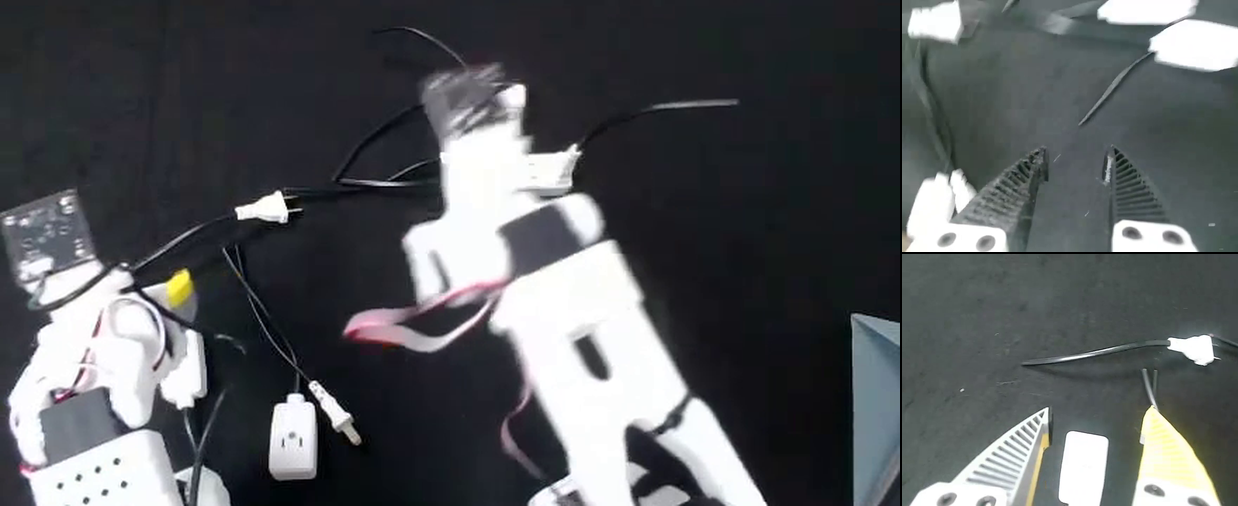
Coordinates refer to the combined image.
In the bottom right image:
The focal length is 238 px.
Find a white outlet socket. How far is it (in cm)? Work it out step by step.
Pixel: (1082, 466)
Opposite edges: (1061, 467), (1105, 472)
Size in the image = √((1105 − 1061)² + (472 − 467)²) = 44 px
Real size ≈ 3.0 cm
Depth = focal length × real size ÷ size in the image = 238 × 3.0 ÷ 44 = 16.2 cm
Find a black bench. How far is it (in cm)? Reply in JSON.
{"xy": [981, 317], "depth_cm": 21.7}
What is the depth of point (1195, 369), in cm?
20.4
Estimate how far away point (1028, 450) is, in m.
0.10
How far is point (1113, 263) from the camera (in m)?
0.23
